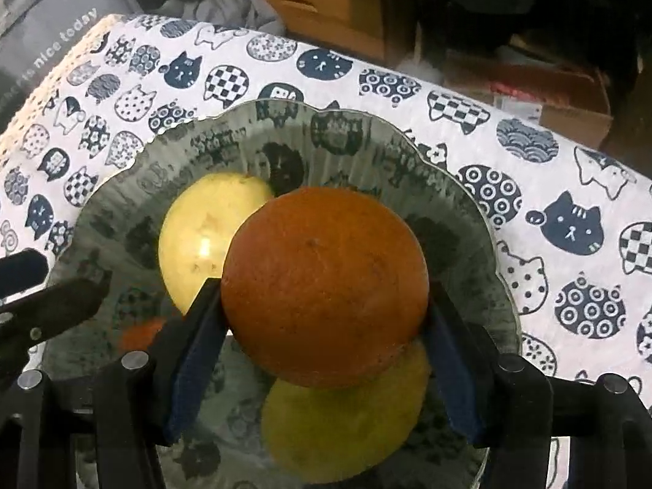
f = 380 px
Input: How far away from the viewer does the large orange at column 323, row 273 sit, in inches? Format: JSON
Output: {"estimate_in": 3.5}
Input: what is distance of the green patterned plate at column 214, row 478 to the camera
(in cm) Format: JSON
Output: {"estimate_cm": 16.0}
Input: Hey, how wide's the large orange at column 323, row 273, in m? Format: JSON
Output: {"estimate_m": 0.056}
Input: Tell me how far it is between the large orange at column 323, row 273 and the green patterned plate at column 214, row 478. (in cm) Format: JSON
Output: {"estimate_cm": 16.8}
